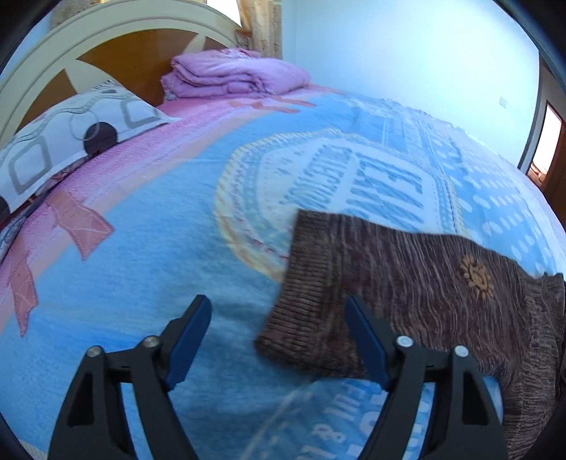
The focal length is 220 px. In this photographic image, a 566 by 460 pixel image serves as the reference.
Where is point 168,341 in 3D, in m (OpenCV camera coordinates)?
(-0.041, 0.038, 0.069)

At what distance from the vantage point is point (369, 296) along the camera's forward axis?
5.37 inches

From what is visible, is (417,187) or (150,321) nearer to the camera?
(150,321)

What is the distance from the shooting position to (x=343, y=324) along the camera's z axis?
0.399 feet

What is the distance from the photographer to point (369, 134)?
0.359m

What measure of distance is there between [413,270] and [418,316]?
4.2 centimetres

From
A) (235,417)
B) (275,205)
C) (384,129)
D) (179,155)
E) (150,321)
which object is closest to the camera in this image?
(235,417)

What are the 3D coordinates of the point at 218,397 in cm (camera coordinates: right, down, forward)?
(-3.1, 8.4, 9.2)

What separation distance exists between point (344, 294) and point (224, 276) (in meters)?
0.084

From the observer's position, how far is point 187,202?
20.2cm

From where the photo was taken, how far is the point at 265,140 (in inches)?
12.34

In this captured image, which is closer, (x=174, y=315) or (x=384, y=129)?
(x=174, y=315)

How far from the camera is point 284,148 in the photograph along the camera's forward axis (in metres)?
0.295

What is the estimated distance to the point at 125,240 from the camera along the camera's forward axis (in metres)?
0.160

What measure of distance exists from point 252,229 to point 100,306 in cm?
14.1

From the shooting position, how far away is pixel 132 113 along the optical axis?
0.323 m

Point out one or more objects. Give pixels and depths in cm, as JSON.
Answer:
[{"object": "sleeve cuff", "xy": [304, 301], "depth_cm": 13.5}, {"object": "bed", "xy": [149, 248], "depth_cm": 15.8}]

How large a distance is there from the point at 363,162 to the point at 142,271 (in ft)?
0.970
